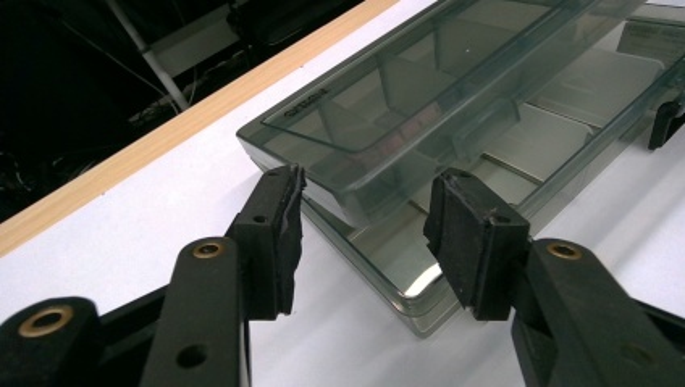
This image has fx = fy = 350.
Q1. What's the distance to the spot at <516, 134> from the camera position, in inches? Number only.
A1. 7.7

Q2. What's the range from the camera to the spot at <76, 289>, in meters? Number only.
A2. 0.214

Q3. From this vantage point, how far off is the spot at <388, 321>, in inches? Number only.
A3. 5.8

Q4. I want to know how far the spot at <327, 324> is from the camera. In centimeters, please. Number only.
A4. 15.5

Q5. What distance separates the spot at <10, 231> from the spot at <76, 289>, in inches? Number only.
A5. 6.9

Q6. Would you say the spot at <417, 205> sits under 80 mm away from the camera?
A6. No.

